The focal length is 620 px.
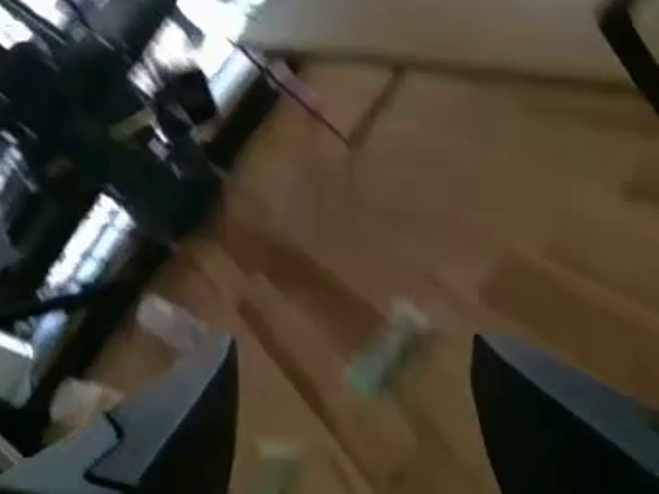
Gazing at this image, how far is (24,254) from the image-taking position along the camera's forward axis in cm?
102.2

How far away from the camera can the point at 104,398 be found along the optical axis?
58.2 centimetres

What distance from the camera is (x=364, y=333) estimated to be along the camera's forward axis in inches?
17.72

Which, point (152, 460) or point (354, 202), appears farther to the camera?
point (354, 202)

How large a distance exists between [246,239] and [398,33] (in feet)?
1.17

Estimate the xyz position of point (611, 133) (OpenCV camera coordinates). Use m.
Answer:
(0.174, -0.070, 0.388)

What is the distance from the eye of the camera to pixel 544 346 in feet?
1.14

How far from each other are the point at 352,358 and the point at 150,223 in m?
0.42

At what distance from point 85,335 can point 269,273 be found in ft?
1.13

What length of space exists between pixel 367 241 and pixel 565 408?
426 mm

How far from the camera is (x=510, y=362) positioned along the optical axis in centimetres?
9.2

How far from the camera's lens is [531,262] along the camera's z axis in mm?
381

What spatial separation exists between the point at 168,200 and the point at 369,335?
16.04 inches

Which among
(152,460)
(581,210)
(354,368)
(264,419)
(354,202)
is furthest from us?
(354,202)

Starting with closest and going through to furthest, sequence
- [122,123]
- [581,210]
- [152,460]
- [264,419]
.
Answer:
[152,460], [581,210], [264,419], [122,123]

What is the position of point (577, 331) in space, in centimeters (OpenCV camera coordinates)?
(13.3, 4.5, 33.7)

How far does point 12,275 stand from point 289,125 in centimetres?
59.0

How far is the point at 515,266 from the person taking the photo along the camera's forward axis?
387mm

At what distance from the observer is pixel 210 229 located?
72.2cm

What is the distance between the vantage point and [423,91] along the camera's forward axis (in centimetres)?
55.3

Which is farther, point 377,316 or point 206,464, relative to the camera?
point 377,316

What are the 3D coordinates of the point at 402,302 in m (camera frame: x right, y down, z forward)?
(0.051, 0.039, 0.440)

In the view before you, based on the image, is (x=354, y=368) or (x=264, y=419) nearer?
(x=354, y=368)
